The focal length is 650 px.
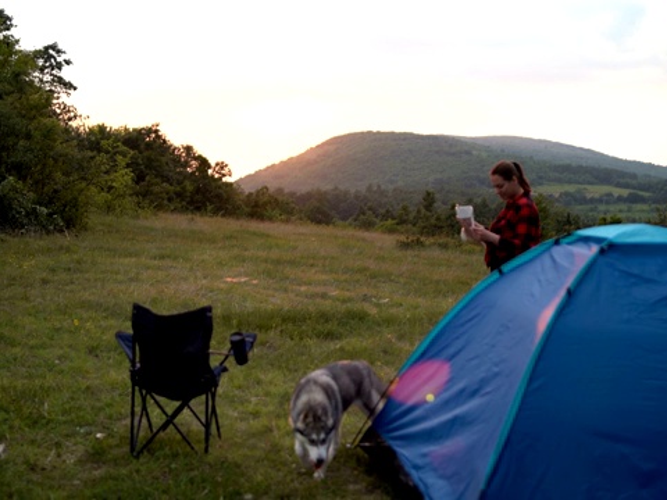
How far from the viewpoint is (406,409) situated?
184 inches

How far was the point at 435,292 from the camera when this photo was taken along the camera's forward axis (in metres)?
12.3

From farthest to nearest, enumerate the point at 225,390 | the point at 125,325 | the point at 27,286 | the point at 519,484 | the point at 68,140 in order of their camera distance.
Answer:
1. the point at 68,140
2. the point at 27,286
3. the point at 125,325
4. the point at 225,390
5. the point at 519,484

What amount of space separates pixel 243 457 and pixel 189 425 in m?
0.85

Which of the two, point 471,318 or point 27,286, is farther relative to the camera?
point 27,286

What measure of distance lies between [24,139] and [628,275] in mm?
16154

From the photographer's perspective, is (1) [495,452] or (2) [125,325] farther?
(2) [125,325]

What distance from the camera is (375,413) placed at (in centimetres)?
506

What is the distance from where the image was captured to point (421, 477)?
164 inches

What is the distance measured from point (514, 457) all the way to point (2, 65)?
23812mm

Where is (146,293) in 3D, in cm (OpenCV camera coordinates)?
(-290, 68, 1013)

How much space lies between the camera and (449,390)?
438cm

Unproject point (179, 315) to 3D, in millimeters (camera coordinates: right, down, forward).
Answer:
(-1084, 467, 4604)

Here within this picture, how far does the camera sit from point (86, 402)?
19.6 feet

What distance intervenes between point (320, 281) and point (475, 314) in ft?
26.6

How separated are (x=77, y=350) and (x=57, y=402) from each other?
160 cm

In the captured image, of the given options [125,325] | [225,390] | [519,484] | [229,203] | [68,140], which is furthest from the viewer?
[229,203]

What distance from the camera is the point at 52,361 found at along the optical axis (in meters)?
6.96

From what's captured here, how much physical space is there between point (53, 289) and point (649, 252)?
8779 mm

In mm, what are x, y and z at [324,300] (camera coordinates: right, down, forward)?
(-145, 834, 10620)

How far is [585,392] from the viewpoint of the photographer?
146 inches

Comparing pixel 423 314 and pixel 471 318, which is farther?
pixel 423 314

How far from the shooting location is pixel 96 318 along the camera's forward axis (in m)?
8.71
